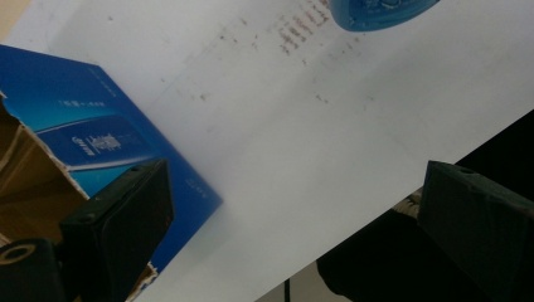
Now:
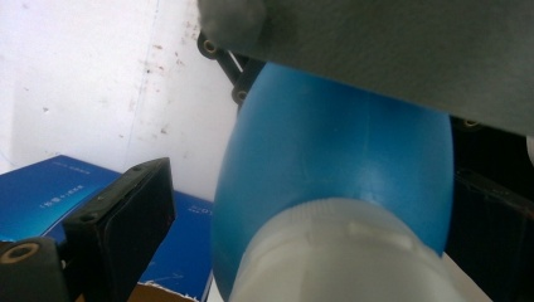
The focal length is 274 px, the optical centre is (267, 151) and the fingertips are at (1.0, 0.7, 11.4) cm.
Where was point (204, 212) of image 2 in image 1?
[198, 190]
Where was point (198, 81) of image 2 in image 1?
[261, 70]
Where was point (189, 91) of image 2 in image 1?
[248, 75]
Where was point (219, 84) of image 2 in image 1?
[278, 84]
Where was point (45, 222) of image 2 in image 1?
[57, 119]
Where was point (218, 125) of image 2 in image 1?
[256, 119]
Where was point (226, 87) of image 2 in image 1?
[283, 89]
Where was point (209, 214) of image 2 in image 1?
[202, 195]
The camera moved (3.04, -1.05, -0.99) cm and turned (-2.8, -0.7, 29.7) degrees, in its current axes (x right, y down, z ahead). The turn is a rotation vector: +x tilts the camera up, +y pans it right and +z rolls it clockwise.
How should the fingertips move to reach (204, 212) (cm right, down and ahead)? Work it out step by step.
Same point in image 1: (198, 190)
Lens distortion: small
Corrected for the turn = (198, 190) rotated by (2.8, 0.7, -29.7) degrees = (227, 205)
Shift in x = 227 - 204 = 23 px
Pixels from centre = 227 - 267 = -40 px
Depth = (focal length * move right - pixels from centre * move ahead) / shift = (274 * 3.04 - (-40) * (-0.99)) / 23 = (832.96 - 39.6) / 23 = 793.36 / 23 = 34.5 cm
Right of the camera = (x - centre x) * depth / focal length = (204 - 267) * 34.5 / 274 = -7.9 cm
Down from the camera = (y - centre y) * depth / focal length = (212 - 151) * 34.5 / 274 = 7.7 cm
From the fingertips = (right, down, depth) - fingertips = (-7.9, 7.7, 34.5) - (1.0, 0.7, 11.4) = (-8.9, 7.0, 23.1) cm
If I closed now, would that point be between the fingertips? no
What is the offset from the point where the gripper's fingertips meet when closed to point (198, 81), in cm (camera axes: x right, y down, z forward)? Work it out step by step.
Same point in image 1: (261, 70)
Lens distortion: small
Corrected for the turn = (261, 70) rotated by (2.8, 0.7, -29.7) degrees = (221, 69)
Shift in x = 221 - 198 = 23 px
Pixels from centre = 221 - 267 = -46 px
Depth = (focal length * move right - pixels from centre * move ahead) / shift = (274 * 3.04 - (-46) * (-0.99)) / 23 = (832.96 - 45.54) / 23 = 787.42 / 23 = 34.2 cm
Right of the camera = (x - centre x) * depth / focal length = (198 - 267) * 34.2 / 274 = -8.6 cm
Down from the camera = (y - centre y) * depth / focal length = (81 - 151) * 34.2 / 274 = -8.7 cm
From the fingertips = (right, down, depth) - fingertips = (-8.6, -8.7, 34.2) - (1.0, 0.7, 11.4) = (-9.6, -9.4, 22.8) cm
If I closed now, would that point be between the fingertips? no
